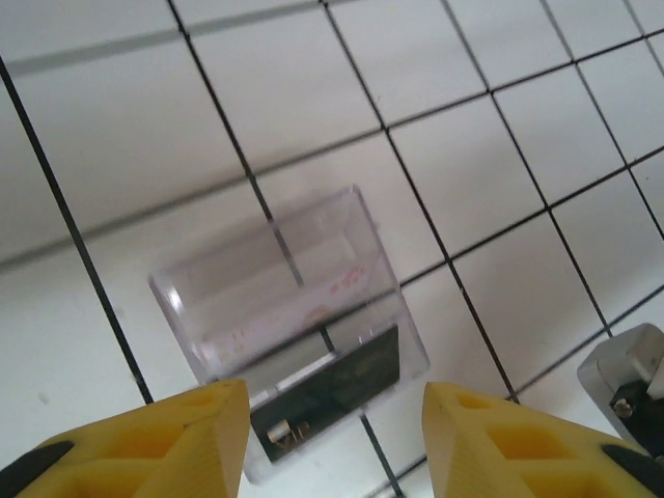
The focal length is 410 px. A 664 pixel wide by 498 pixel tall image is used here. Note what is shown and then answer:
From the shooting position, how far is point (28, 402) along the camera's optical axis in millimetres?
196

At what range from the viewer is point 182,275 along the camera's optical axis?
227 millimetres

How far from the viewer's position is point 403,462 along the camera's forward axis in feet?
0.800

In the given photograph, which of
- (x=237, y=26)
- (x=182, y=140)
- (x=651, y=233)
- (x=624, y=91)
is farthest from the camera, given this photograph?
(x=624, y=91)

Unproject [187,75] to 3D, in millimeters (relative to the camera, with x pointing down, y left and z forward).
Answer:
(-107, 87, 248)

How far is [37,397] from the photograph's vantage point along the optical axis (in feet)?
0.649

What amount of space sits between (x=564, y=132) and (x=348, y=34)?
0.192 m

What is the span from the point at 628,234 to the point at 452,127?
174 mm

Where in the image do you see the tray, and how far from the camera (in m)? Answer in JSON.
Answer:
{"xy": [270, 280], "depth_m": 0.240}

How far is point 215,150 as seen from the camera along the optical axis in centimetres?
24.5

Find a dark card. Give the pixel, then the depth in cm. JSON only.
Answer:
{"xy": [342, 384], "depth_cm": 21.1}

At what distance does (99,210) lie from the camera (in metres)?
0.221

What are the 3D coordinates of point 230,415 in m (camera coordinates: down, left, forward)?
(0.032, 0.019, 0.080)

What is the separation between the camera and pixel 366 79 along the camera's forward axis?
28.4cm

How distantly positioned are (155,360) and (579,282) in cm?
29.6

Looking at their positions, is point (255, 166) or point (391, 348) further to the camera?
point (255, 166)

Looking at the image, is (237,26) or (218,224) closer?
(218,224)

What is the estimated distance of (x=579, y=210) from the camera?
0.320 metres
